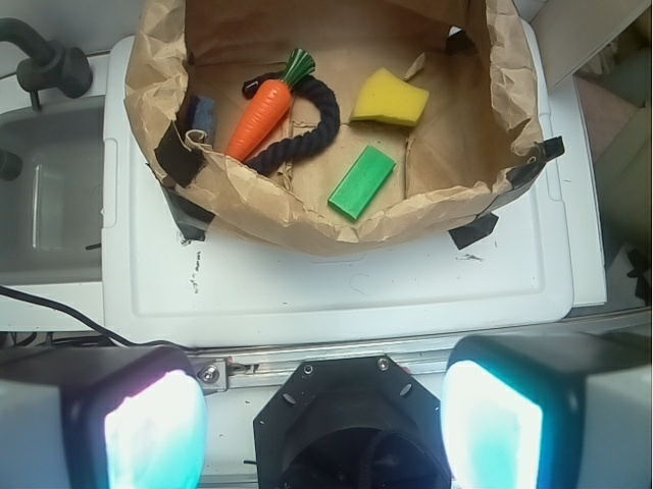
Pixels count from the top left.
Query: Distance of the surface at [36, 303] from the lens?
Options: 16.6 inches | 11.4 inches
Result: 11.4 inches
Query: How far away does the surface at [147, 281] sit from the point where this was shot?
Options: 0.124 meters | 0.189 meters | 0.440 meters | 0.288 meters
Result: 0.288 meters
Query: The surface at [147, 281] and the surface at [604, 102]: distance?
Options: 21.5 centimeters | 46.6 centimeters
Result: 46.6 centimeters
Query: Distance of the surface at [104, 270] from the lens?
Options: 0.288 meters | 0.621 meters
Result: 0.288 meters
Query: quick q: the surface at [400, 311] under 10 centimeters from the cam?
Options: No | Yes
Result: No
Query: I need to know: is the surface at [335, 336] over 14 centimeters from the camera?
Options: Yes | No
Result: Yes
